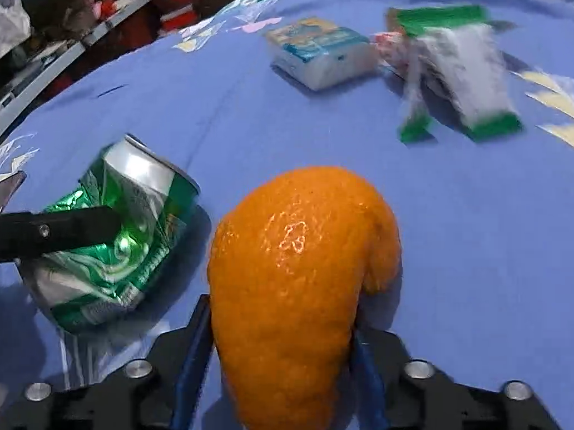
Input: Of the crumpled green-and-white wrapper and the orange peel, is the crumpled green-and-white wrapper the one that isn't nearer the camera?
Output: Yes.
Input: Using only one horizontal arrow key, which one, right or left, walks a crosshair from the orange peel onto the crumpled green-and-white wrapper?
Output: Right.
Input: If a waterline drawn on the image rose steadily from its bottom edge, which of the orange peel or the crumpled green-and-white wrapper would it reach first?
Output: The orange peel.
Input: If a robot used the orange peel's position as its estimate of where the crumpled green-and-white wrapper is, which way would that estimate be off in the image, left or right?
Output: Left.
